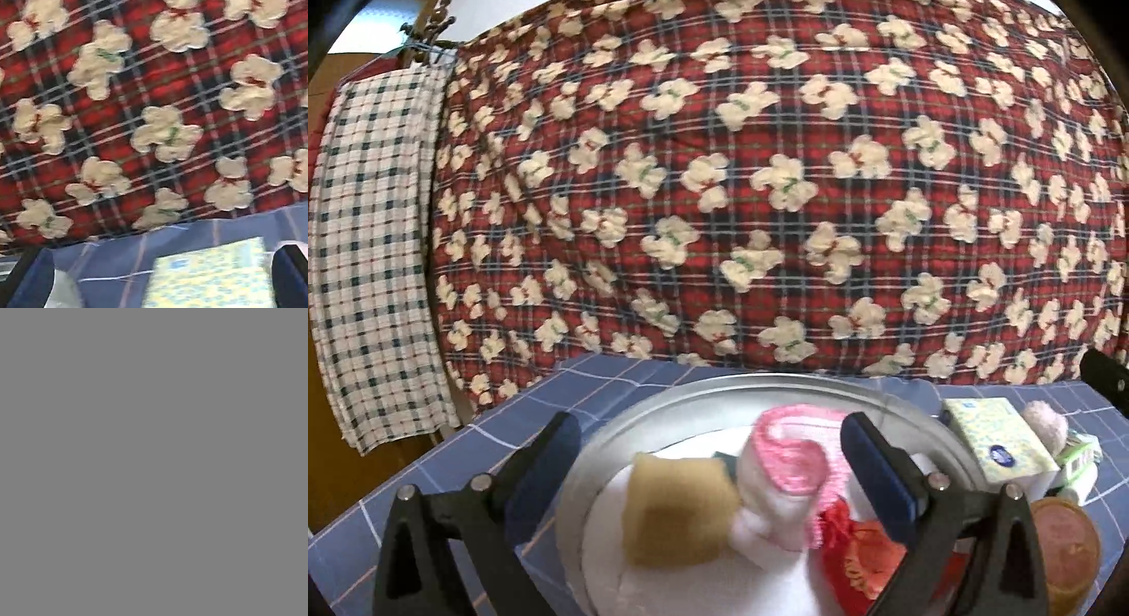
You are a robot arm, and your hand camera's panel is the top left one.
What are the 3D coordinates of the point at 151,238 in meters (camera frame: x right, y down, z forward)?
(-0.003, 0.102, 0.422)

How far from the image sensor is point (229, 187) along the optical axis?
42.5 cm

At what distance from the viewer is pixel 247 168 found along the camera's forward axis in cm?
41.4

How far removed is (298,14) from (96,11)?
0.222 m

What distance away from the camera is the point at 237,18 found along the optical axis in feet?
1.157

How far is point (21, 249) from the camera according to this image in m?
0.487

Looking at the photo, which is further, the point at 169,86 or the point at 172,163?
the point at 172,163

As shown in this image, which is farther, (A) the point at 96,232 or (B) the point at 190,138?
(A) the point at 96,232

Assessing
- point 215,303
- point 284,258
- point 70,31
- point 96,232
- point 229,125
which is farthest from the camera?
point 96,232

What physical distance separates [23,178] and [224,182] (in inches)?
9.88

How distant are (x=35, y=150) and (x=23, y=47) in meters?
0.126

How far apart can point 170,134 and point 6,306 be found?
330 millimetres

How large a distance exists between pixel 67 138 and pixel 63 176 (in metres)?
0.050

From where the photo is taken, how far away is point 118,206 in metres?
0.436

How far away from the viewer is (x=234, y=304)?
0.666 feet

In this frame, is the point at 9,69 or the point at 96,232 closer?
the point at 9,69

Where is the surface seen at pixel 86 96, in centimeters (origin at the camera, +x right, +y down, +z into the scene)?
(-7.6, -6.4, 38.8)

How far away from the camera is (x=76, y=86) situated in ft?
1.259

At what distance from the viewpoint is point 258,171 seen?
0.415m

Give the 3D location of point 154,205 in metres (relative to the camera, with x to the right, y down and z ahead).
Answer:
(0.000, 0.064, 0.434)

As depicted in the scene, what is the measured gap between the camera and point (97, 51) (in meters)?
0.369

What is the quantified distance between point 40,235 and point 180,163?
223mm

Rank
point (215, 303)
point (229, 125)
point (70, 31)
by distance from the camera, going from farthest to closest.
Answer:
point (229, 125) > point (70, 31) > point (215, 303)
